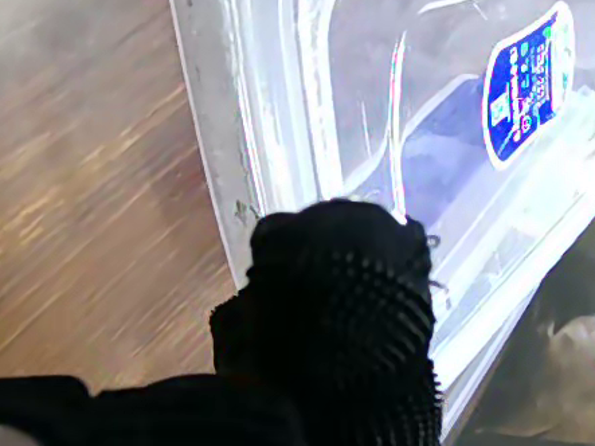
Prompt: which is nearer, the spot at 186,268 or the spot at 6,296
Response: the spot at 6,296

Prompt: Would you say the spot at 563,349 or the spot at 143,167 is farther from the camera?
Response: the spot at 563,349

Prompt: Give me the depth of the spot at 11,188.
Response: 6.3 inches

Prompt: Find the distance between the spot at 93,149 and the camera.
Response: 7.0 inches

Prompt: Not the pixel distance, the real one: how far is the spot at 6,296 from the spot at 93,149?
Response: 1.6 inches

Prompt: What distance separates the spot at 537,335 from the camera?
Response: 30.2 inches

